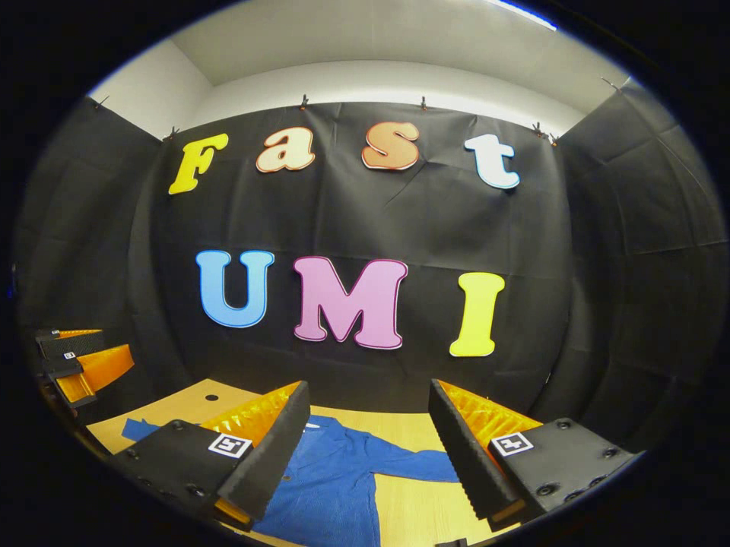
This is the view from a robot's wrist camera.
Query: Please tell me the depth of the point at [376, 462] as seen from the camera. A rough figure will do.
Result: 44 centimeters
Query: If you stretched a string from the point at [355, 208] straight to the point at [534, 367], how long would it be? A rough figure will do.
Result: 92 centimeters
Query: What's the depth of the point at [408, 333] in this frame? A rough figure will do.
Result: 74 centimeters
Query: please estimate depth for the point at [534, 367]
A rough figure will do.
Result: 69 centimeters
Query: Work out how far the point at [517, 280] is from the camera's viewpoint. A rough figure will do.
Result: 72 centimeters
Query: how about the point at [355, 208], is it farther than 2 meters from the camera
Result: No
